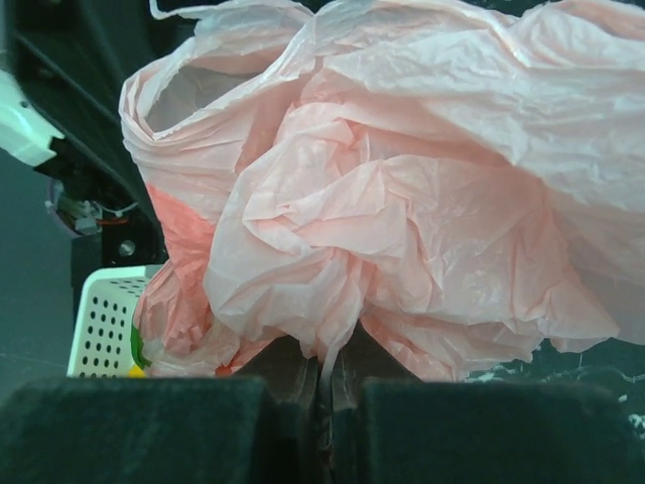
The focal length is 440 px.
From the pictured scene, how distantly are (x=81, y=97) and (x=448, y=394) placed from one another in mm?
167

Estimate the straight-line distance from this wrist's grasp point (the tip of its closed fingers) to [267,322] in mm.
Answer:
52

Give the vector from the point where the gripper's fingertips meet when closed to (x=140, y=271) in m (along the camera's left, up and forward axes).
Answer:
(0.175, -0.010, 0.285)

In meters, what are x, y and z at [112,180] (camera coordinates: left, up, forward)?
(0.231, 0.067, 0.486)

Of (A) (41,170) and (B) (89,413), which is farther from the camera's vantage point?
(A) (41,170)

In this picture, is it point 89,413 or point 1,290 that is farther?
point 1,290

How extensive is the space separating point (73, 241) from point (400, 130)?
1.850 feet

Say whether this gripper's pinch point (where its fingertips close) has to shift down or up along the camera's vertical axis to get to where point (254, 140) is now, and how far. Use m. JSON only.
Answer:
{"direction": "up", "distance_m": 0.045}

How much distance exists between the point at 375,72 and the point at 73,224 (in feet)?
1.873

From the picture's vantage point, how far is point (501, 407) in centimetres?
3.3

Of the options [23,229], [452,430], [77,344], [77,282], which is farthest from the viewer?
[23,229]

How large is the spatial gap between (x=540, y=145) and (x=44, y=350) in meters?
0.578

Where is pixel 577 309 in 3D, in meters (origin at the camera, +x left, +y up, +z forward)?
(-0.067, -0.017, 0.112)

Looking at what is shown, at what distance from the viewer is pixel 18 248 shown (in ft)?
1.854

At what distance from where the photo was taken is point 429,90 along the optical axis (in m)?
0.098

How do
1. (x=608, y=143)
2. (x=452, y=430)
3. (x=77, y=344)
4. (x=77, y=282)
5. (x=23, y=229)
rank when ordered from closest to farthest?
(x=452, y=430) < (x=608, y=143) < (x=77, y=344) < (x=77, y=282) < (x=23, y=229)

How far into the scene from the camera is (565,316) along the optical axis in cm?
11.1

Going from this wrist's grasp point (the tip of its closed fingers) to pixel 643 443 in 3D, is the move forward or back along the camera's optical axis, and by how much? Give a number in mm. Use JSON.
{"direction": "forward", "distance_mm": 240}

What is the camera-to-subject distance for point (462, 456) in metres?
0.031

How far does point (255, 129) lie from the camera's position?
11.3 centimetres

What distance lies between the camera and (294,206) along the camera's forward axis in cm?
9.5

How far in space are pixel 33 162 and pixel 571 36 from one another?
0.472 metres

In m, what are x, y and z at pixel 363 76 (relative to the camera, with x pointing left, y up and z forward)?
(-0.009, 0.038, 0.101)

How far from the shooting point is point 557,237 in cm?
10.7

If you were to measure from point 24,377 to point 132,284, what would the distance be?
0.188 metres

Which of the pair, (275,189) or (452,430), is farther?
(275,189)

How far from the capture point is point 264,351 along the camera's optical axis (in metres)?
0.095
